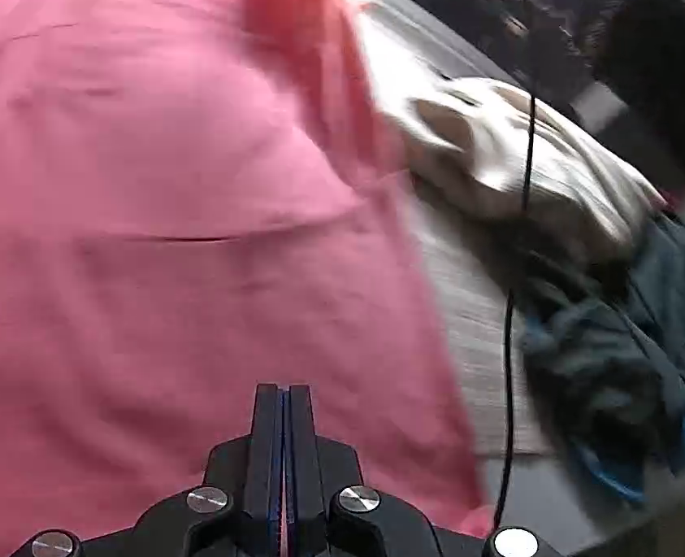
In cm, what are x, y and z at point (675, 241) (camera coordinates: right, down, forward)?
(34.7, -3.5, 43.3)

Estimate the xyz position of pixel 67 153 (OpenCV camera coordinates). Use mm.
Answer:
(-116, -54, 186)

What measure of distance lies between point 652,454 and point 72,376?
447 mm

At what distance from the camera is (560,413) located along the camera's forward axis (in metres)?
0.311

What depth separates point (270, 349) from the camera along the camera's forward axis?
0.669ft

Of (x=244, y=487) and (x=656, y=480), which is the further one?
(x=656, y=480)

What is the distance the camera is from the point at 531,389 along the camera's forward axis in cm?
31.3

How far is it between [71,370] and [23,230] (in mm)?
56

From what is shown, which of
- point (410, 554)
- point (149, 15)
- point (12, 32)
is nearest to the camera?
point (410, 554)

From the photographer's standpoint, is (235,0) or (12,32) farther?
(235,0)

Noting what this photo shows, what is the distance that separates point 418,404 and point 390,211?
0.129m

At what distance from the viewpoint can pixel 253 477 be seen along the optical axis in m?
0.083

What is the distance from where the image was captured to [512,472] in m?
0.262

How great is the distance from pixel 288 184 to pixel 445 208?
0.152 m

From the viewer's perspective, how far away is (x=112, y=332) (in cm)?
16.1

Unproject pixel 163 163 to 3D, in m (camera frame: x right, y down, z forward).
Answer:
(-0.084, -0.055, 0.222)

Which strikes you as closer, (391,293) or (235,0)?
(391,293)

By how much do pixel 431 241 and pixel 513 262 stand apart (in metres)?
0.089

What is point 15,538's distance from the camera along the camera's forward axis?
0.345 feet

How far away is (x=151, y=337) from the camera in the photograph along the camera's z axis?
0.171 metres

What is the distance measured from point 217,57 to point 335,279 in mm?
178

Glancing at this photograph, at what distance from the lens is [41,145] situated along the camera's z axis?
17.7 cm

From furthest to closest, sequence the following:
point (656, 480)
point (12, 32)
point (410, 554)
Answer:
point (656, 480) → point (12, 32) → point (410, 554)
